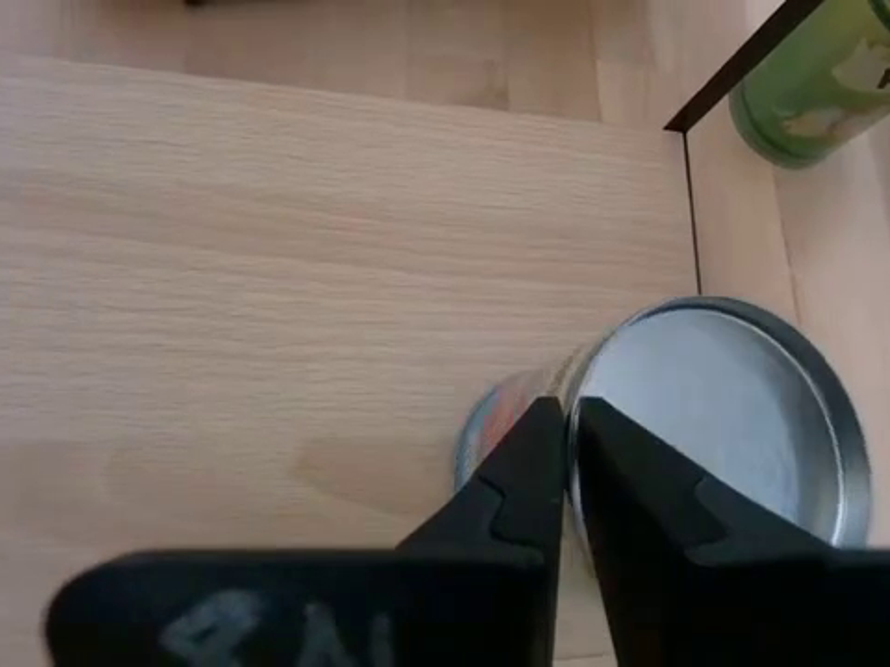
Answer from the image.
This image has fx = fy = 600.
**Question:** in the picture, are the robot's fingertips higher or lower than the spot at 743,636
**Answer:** In the picture, the robot's fingertips appear higher than the spot at 743,636.

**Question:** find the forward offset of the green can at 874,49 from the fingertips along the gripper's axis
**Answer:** I'd say 6.8 in.

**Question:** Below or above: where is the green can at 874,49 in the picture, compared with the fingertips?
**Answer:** In the picture, the green can at 874,49 is above the fingertips.

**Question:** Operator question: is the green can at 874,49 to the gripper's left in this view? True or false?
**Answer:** False.

